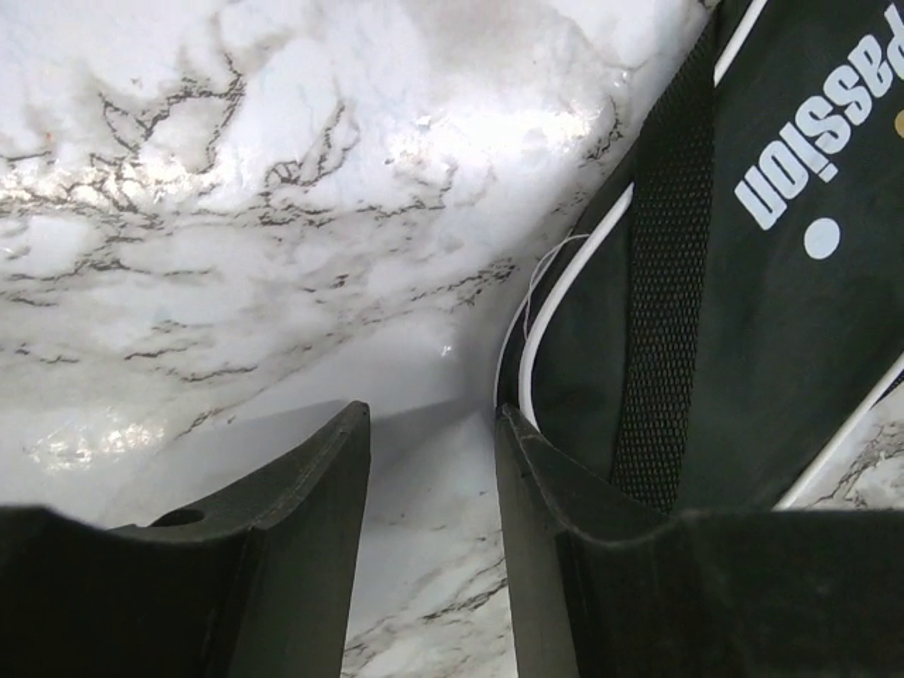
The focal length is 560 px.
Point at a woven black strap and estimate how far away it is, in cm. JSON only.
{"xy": [673, 180], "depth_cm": 14.5}
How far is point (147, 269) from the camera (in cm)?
13.0
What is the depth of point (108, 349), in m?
0.13
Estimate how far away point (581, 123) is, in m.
0.16
